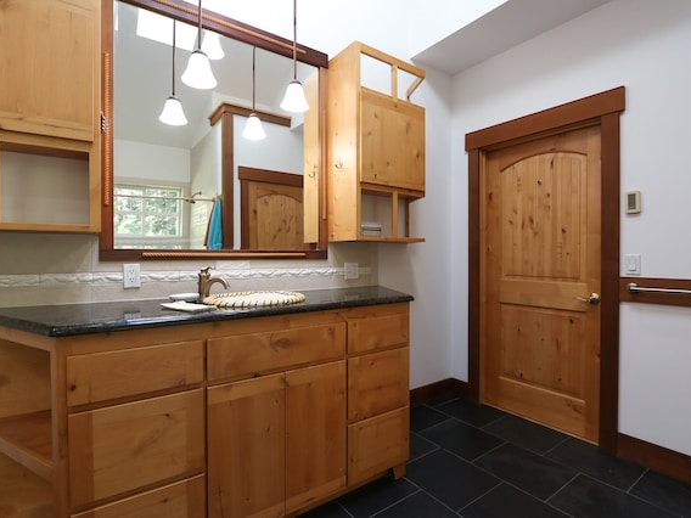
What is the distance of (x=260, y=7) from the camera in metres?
1.98

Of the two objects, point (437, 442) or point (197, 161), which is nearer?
point (197, 161)

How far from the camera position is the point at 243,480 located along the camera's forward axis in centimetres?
136

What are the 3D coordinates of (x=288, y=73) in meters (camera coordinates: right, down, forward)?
(-0.35, -1.14, 2.11)

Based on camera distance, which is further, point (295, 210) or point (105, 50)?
point (295, 210)

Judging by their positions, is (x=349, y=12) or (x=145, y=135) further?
(x=349, y=12)

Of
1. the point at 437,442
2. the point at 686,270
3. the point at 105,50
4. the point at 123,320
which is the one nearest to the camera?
the point at 123,320

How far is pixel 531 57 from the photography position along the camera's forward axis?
2.49 m

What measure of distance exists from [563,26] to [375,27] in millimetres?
1225

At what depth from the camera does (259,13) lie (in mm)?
1978

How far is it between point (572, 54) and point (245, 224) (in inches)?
92.0

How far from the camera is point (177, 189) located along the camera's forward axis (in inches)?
67.6

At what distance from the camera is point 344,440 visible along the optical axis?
1.65 metres

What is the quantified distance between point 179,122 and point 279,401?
146 centimetres

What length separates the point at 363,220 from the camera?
8.07ft

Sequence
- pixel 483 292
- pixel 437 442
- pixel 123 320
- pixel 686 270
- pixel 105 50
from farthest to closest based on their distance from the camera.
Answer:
pixel 483 292, pixel 437 442, pixel 686 270, pixel 105 50, pixel 123 320

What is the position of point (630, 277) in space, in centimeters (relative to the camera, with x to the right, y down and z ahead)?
(162, 11, 206)

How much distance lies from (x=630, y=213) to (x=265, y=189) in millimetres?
2098

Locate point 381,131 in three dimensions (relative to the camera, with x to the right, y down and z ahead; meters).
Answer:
(0.21, -0.77, 2.11)

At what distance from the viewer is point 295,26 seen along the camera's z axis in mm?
1991

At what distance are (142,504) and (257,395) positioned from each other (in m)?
0.50

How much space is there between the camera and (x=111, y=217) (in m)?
1.55

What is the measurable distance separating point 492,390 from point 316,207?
1987 mm
